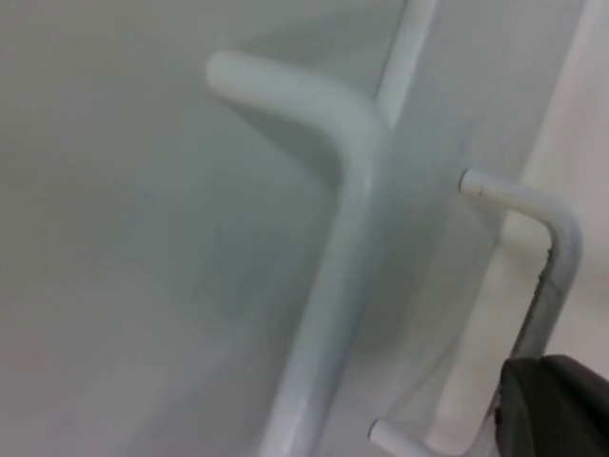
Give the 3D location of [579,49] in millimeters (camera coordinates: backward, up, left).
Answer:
(-174, 56, -80)

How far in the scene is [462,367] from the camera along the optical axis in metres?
0.189

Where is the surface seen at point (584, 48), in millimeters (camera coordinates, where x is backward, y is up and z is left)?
(-174, 56, -82)

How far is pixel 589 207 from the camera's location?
171mm

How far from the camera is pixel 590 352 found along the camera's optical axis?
0.169m

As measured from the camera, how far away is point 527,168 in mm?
180

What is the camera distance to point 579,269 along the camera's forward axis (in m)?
0.172

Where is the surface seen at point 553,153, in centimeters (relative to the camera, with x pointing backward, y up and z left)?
(-17.8, 2.6, -7.4)

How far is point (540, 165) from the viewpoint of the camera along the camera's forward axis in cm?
17.9

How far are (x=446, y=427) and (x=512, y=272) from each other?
0.179 feet

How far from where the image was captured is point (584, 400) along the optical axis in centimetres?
9.8

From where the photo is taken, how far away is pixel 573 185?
174 mm

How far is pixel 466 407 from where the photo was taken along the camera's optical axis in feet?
0.619
